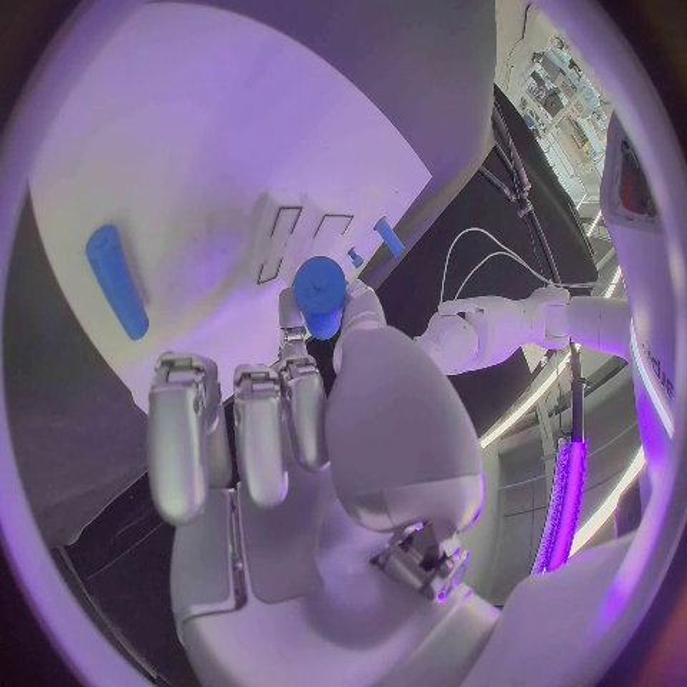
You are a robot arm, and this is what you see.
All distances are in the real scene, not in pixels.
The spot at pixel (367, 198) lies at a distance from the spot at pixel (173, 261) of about 171 millimetres.
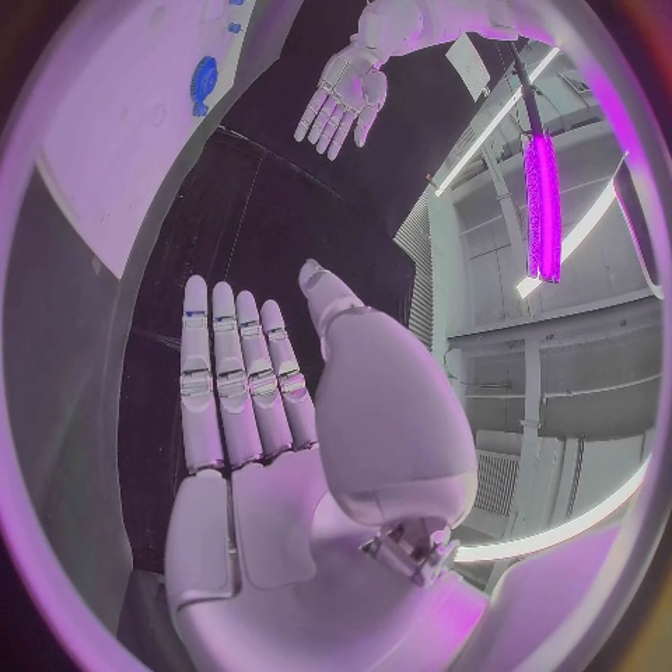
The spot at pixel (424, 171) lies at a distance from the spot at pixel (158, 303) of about 1525 millimetres.
